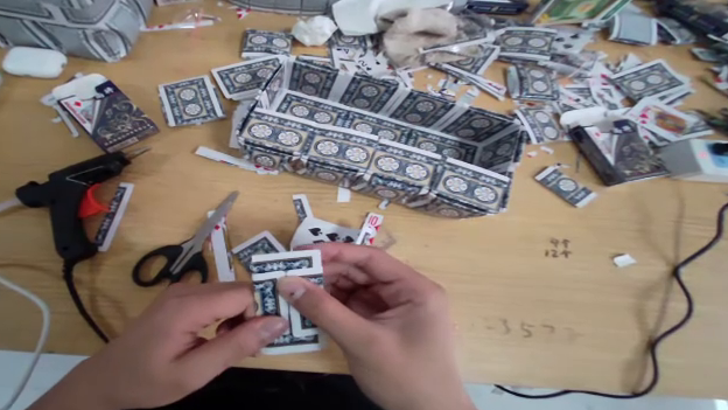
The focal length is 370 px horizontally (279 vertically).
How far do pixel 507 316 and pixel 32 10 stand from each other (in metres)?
0.574

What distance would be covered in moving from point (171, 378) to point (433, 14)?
49.0 centimetres

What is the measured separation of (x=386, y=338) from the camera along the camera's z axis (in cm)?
21.2

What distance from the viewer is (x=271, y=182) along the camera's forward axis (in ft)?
1.168

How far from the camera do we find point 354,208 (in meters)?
0.372

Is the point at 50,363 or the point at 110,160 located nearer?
the point at 50,363

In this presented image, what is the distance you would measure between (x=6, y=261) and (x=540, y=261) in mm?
495

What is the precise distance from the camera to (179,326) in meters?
0.203

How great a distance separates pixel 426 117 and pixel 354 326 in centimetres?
28.3

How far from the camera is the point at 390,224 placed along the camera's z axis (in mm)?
376

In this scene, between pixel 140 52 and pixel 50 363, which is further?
pixel 140 52

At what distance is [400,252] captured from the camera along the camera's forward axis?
0.372 m

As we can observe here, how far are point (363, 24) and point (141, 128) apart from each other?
0.990 feet

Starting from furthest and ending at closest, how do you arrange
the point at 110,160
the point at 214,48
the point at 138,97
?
the point at 214,48
the point at 138,97
the point at 110,160

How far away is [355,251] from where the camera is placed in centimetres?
23.9

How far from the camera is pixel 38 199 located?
273mm

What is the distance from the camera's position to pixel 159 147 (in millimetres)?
338

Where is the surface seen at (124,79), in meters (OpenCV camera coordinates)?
(-0.265, -0.186, 0.350)

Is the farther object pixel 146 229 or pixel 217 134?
pixel 217 134

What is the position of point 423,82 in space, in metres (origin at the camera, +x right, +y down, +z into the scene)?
(0.070, -0.193, 0.442)

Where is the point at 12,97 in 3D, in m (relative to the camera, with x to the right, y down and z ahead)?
(-0.371, -0.151, 0.310)

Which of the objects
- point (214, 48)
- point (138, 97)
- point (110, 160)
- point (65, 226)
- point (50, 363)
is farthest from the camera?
point (214, 48)

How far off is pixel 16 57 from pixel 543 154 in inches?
23.72
